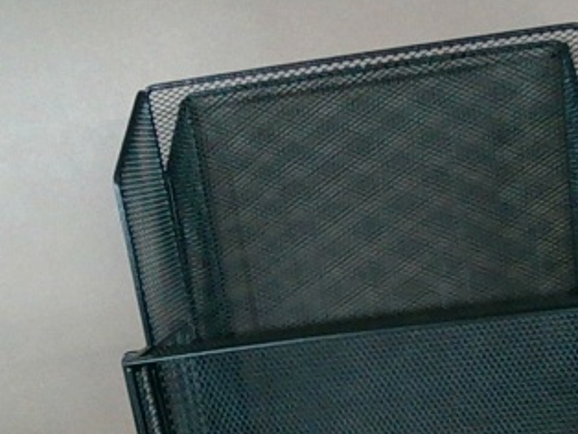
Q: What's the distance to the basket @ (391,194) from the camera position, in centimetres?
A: 45.9cm
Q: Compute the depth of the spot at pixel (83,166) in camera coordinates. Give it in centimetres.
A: 49.8cm
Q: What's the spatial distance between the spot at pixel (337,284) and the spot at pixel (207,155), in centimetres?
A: 11.9cm
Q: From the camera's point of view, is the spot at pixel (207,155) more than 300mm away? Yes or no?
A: yes
